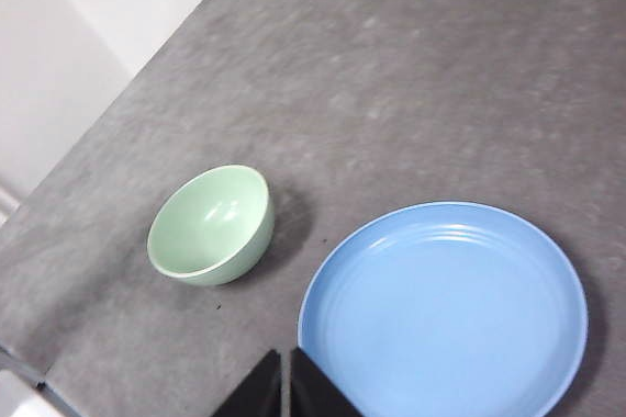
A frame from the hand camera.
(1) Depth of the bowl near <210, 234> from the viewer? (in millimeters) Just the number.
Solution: 543
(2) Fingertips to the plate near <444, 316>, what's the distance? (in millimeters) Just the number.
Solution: 276
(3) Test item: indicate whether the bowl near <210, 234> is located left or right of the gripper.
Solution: left
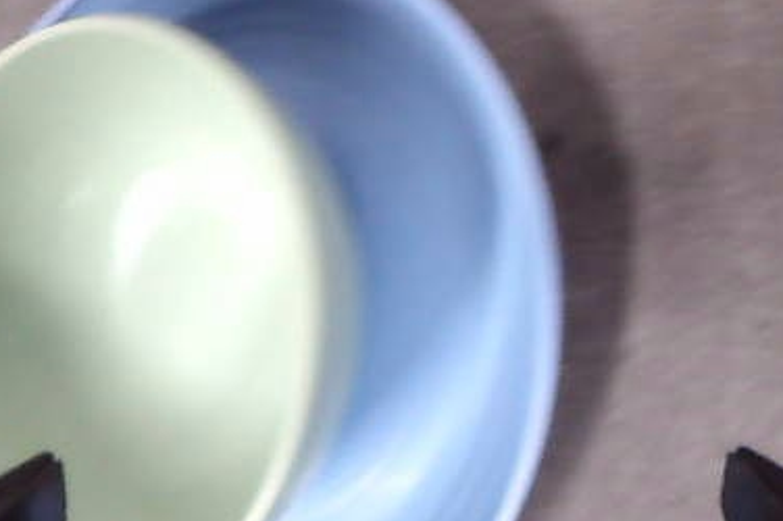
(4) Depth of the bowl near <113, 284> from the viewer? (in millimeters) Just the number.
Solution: 281
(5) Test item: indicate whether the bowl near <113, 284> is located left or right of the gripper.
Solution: left
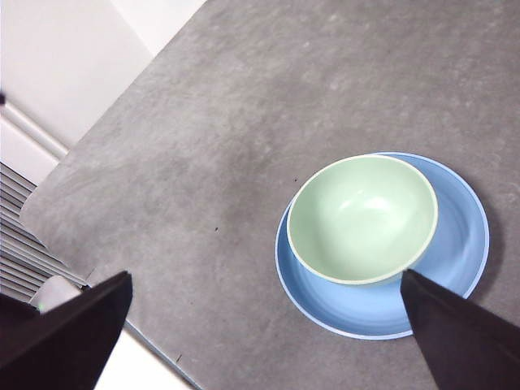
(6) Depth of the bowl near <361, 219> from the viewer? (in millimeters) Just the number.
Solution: 397
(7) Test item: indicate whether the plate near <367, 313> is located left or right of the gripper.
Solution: right
